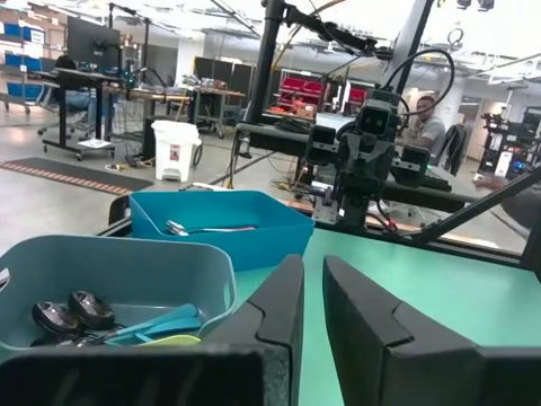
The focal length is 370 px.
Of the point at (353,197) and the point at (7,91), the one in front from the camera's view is the point at (353,197).
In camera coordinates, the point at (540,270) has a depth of 67.7 centimetres.
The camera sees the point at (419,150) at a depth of 55.8 centimetres.
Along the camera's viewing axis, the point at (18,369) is 3.5 centimetres out.
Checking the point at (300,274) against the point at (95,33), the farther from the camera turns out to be the point at (95,33).
